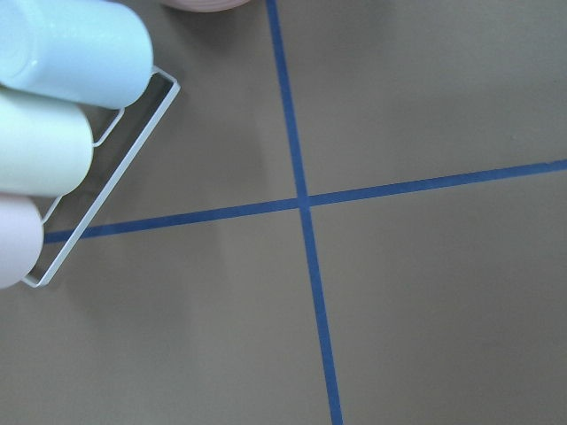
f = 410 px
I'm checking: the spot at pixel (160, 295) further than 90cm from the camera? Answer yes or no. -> No
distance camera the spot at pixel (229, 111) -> Approximately 39cm.
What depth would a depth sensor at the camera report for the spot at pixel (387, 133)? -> Around 39cm.
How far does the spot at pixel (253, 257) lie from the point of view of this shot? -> Its depth is about 38cm.
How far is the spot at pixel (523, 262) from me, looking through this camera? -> Roughly 38cm.
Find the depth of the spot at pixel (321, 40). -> Estimated at 40cm.
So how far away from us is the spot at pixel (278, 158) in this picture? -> The camera is 39cm from the spot at pixel (278, 158).
